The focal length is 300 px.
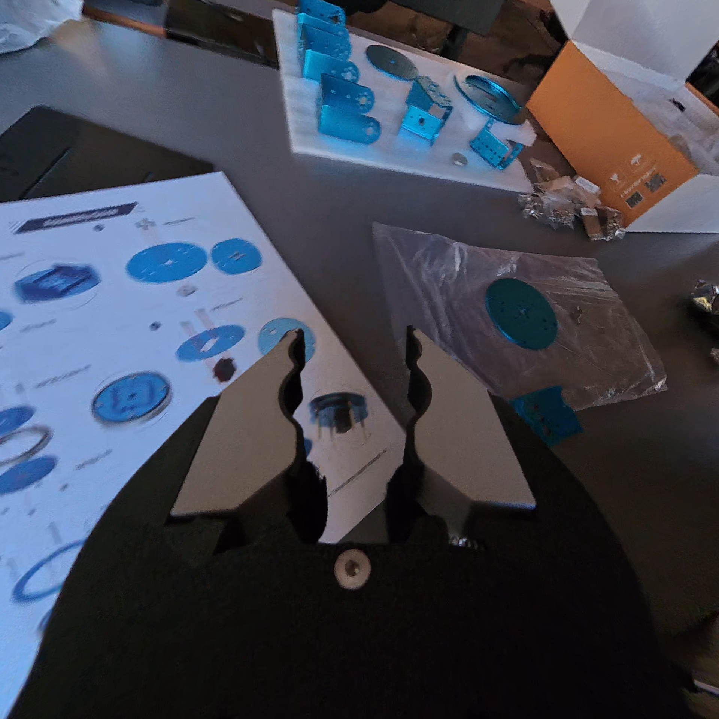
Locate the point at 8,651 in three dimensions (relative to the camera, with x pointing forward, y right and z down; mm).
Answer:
(120, -139, 116)

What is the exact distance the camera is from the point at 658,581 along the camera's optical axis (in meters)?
0.217

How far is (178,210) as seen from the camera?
23.0 centimetres

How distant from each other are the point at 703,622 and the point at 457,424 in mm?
307

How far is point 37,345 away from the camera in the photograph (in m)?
0.167

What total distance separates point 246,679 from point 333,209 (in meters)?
0.302

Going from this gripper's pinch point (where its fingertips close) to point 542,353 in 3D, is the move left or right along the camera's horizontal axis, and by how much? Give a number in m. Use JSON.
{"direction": "right", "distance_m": 0.170}

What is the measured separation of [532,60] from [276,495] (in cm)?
398.6

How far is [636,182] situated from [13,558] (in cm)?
65.6

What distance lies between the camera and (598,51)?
0.471 m

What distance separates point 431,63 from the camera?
1.526 feet

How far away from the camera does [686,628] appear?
0.682 feet

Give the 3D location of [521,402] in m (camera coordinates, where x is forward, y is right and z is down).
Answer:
(0.240, 0.129, 0.034)

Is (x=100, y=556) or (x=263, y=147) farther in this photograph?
(x=263, y=147)

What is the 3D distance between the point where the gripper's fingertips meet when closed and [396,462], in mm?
98

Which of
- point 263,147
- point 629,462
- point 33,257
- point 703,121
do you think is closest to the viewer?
point 33,257

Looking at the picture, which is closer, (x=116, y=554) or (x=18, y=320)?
(x=116, y=554)

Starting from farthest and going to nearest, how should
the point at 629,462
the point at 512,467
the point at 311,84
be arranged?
1. the point at 311,84
2. the point at 629,462
3. the point at 512,467

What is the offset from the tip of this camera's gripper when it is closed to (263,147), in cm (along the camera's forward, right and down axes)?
(13.6, -9.2, -18.9)

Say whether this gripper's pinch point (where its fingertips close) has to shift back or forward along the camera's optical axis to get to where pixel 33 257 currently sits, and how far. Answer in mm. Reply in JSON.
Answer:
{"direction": "forward", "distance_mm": 32}

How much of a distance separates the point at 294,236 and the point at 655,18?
2.959ft

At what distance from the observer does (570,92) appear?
448mm

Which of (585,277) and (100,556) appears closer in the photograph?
(100,556)

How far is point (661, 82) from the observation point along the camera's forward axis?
21.49 inches

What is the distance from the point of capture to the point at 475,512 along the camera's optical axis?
0.063 meters

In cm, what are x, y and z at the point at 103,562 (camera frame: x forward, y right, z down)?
(5.4, -4.6, 3.6)

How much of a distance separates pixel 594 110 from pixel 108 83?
0.583 meters
